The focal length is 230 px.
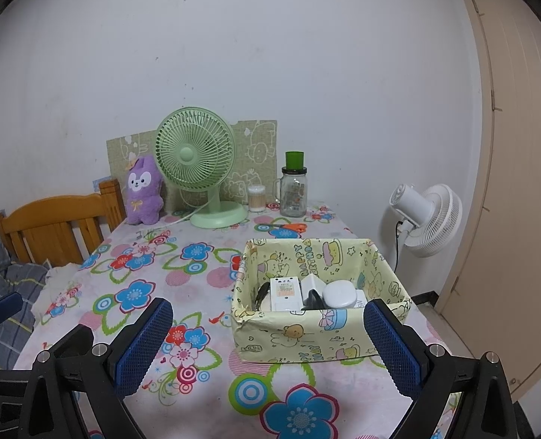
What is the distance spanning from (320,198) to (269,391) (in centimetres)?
68.8

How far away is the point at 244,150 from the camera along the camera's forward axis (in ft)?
2.37

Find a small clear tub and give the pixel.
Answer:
(256, 198)

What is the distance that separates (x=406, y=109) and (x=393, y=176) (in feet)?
0.94

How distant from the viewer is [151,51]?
0.54 m

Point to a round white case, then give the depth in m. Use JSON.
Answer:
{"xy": [341, 295], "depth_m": 0.285}

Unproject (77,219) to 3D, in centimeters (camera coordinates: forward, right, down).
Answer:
(67.0, -75.4, -1.4)

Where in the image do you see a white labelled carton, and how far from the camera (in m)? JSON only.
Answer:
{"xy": [285, 292], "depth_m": 0.320}

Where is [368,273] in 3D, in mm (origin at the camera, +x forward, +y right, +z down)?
(316, 147, 79)

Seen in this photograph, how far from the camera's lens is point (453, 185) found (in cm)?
85.7

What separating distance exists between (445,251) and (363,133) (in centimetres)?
85.2

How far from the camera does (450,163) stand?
0.81 m

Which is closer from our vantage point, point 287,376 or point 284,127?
point 287,376

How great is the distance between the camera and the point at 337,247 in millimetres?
342

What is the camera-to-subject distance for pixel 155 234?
58.9 centimetres

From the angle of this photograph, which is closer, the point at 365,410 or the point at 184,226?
the point at 365,410

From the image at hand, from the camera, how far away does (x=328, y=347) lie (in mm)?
221

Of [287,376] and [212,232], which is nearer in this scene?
[287,376]

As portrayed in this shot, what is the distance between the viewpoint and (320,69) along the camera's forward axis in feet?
2.10

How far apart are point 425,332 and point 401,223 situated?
54.6 centimetres
